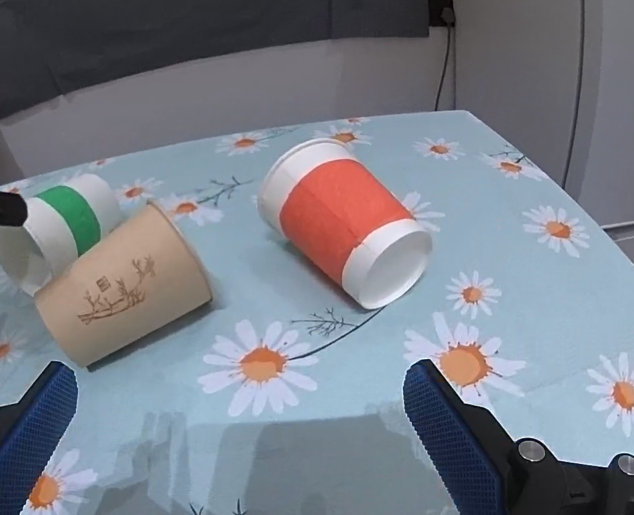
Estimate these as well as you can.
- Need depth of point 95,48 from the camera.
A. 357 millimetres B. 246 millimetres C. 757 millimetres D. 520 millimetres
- C. 757 millimetres
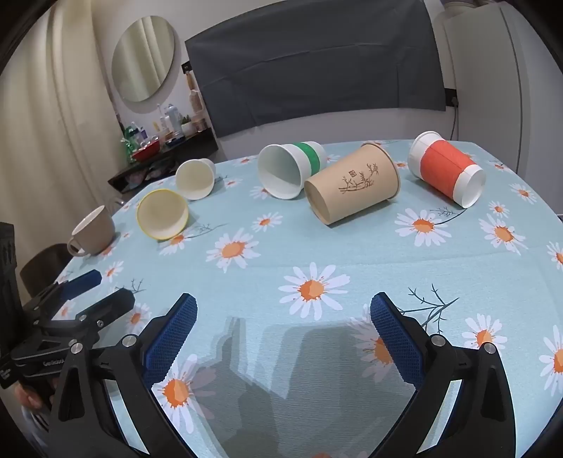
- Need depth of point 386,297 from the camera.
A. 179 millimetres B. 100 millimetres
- B. 100 millimetres
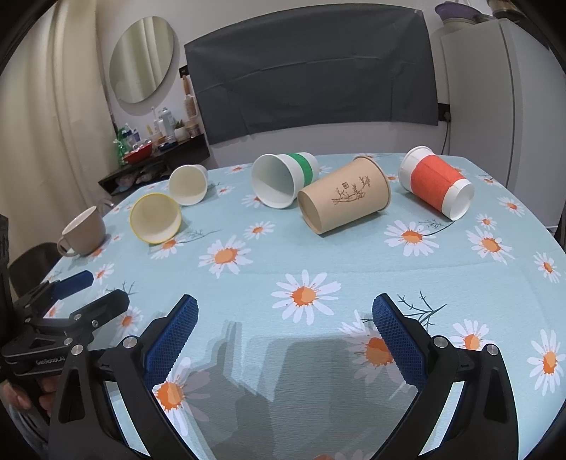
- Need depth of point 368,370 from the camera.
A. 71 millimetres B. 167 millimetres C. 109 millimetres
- C. 109 millimetres
